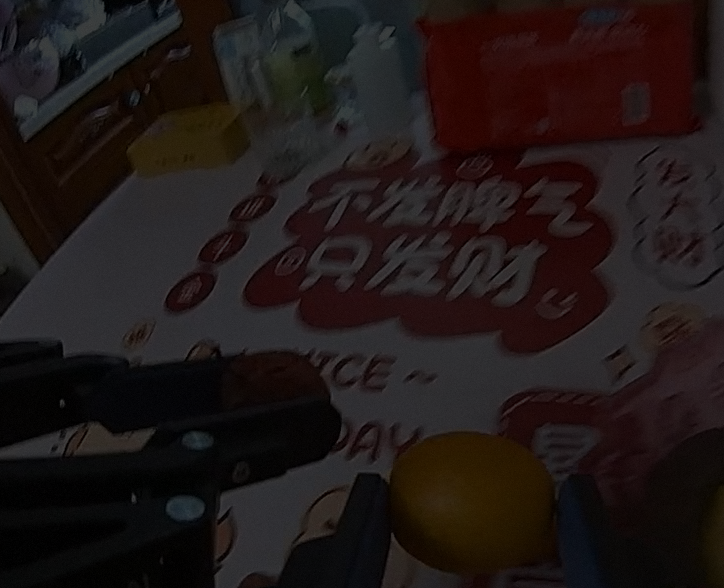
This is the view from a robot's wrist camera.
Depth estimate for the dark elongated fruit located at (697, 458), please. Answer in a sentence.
The dark elongated fruit located at (697, 458) lies at roughly 25.0 centimeters from the camera.
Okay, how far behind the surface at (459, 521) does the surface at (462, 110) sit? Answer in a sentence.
The range offset of the surface at (462, 110) beyond the surface at (459, 521) is 48.0 centimeters.
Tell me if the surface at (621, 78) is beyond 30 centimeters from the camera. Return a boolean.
True
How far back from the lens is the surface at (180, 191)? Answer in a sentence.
In this image, the depth of the surface at (180, 191) is roughly 75.7 centimeters.
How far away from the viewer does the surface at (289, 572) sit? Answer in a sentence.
The estimated depth of the surface at (289, 572) from the camera is 9.0 centimeters.
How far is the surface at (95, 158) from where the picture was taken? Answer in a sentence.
The surface at (95, 158) has a depth from the camera of 160.0 centimeters.
